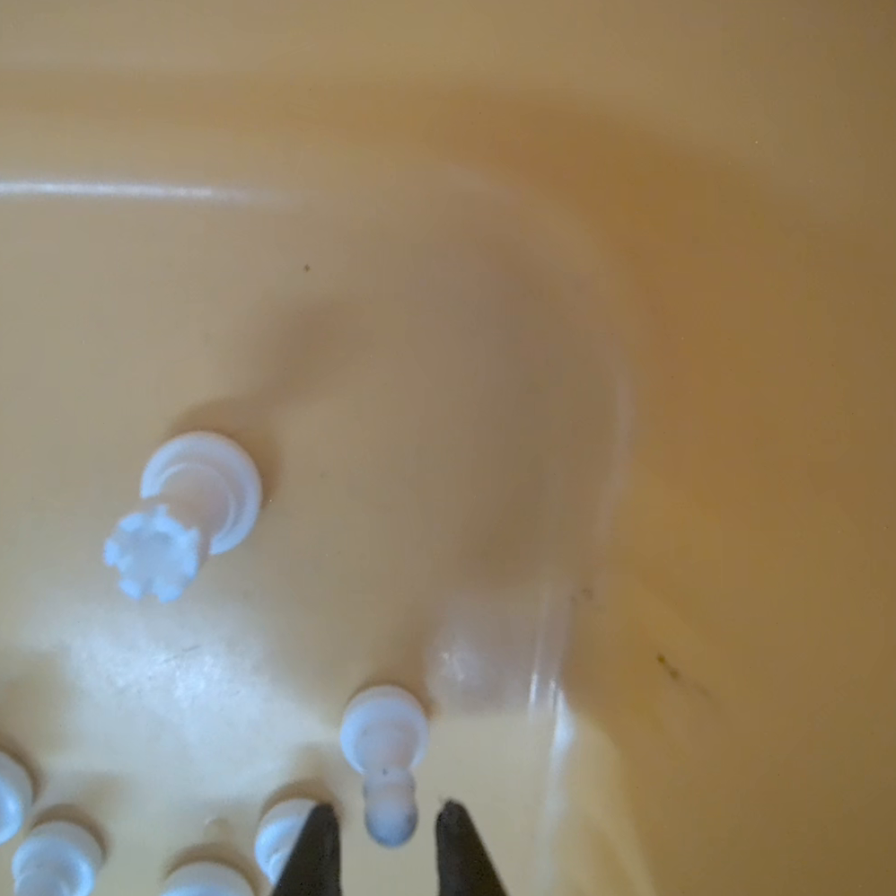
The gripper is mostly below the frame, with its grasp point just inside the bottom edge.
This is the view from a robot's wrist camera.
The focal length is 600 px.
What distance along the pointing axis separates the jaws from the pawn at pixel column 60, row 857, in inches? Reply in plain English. Along the gripper's pointing direction, the pawn at pixel column 60, row 857 lies ahead of the fingertips by 0.4 inches.
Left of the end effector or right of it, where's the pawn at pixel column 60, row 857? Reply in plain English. To bring the tool in line with the pawn at pixel column 60, row 857, nudge it left.
